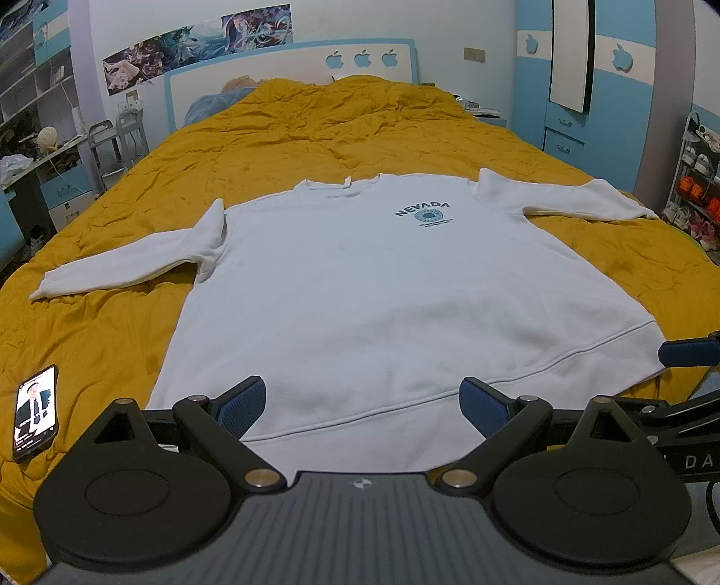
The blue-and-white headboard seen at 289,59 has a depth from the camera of 156.5 cm.
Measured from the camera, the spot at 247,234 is 49.9 cm away.
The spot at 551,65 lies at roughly 142.4 cm from the camera.
